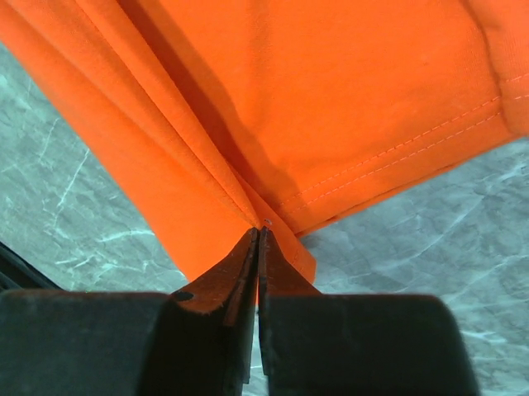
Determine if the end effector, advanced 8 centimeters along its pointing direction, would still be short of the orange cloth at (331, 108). no
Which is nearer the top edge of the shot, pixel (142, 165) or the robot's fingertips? Pixel (142, 165) is closer to the top edge than the robot's fingertips.
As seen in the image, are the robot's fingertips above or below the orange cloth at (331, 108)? In the image, the robot's fingertips are below the orange cloth at (331, 108).
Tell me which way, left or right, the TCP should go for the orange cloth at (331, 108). Right, judging by the image.
